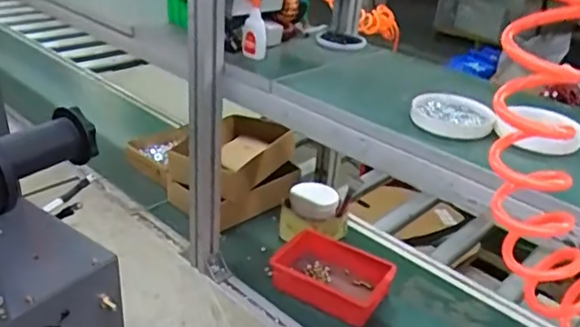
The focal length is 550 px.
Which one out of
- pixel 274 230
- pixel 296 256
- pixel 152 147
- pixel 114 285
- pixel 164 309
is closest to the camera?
pixel 114 285

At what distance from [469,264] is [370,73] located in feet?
2.300

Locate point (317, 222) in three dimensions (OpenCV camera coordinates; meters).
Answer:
(0.055, 0.120, 1.123)

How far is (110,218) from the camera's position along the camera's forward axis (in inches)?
46.82

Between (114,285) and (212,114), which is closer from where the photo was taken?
(114,285)

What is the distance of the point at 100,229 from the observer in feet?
3.767

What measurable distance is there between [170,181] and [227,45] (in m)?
0.423

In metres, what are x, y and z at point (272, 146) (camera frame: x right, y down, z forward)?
(-0.039, -0.039, 1.242)

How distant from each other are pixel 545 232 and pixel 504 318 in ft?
1.928

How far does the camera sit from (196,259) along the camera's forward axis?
40.70 inches

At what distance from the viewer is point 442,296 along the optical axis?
3.373 ft

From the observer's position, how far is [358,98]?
1132 millimetres

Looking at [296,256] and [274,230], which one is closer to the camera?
[296,256]

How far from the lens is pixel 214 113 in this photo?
3.063 ft

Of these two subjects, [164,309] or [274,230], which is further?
[274,230]

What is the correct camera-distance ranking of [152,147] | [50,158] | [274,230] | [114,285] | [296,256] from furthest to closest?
[152,147]
[274,230]
[296,256]
[114,285]
[50,158]

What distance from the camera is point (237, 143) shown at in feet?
4.382

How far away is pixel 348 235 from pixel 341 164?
176 mm

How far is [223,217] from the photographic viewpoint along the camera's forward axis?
1.142 meters

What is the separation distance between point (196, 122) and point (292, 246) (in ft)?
0.945

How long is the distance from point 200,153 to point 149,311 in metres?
0.284

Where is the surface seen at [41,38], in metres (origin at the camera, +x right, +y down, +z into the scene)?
(-1.111, -0.556, 2.459)

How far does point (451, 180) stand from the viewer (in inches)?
25.54
